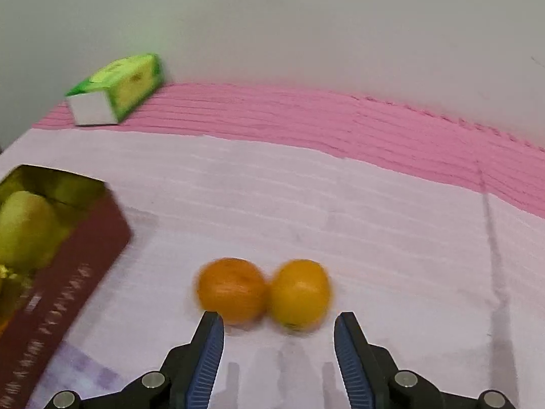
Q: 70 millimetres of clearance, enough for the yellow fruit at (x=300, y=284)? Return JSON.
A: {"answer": true}
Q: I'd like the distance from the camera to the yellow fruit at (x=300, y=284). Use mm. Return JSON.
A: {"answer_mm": 163}
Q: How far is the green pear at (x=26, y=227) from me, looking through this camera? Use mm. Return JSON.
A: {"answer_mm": 176}
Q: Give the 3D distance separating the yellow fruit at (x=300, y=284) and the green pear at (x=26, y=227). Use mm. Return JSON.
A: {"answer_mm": 203}
